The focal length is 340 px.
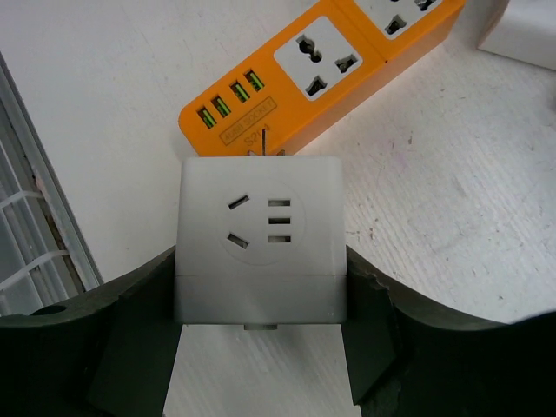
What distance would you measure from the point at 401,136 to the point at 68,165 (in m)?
0.210

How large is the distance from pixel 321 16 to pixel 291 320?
0.499 ft

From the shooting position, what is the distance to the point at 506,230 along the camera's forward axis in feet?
0.595

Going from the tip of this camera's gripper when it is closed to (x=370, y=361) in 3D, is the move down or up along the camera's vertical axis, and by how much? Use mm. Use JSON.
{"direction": "down", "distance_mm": 24}

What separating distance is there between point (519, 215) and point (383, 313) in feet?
0.479

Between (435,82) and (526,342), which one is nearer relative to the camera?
(526,342)

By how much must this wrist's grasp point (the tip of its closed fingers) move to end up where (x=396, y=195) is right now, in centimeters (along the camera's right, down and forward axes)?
(7.3, -2.7, 4.1)

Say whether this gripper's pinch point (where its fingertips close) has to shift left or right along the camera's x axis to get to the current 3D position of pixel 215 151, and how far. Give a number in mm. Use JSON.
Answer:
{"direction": "left", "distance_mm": 26}

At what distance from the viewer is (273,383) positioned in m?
0.190

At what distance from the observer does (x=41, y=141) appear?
0.739ft

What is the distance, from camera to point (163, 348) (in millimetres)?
111

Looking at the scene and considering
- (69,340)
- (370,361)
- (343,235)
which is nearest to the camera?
(69,340)

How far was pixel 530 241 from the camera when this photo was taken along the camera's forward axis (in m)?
0.179

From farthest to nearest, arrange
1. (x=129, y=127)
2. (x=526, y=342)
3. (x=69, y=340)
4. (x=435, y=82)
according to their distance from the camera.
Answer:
1. (x=129, y=127)
2. (x=435, y=82)
3. (x=69, y=340)
4. (x=526, y=342)

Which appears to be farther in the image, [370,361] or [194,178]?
[194,178]

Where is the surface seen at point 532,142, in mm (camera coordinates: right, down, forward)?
(139, -39, 184)

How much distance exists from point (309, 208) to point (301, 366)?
0.370 ft

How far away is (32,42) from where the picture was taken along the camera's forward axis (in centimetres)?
23.3

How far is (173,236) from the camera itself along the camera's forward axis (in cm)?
20.6

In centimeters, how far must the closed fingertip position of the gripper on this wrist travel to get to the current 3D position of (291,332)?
6.7

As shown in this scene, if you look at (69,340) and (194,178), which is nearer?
(69,340)

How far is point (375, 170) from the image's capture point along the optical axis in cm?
19.4

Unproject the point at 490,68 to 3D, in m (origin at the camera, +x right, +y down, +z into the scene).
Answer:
(0.120, -0.082, 0.190)

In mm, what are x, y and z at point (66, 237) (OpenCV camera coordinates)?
(-138, 16, 220)

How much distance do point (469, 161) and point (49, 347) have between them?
7.94 inches

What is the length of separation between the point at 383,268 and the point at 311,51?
12.2cm

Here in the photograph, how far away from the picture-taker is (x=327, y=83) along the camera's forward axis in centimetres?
17.1
